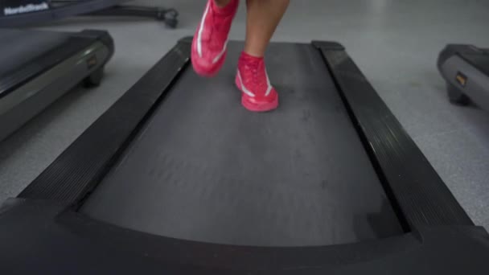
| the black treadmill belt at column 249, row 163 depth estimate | 38 inches |
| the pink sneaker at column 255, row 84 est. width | 3 inches |
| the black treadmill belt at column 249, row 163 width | 22 inches |
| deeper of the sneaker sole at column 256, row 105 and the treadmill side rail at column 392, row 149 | the sneaker sole |
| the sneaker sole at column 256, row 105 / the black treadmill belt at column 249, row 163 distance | 9 inches |
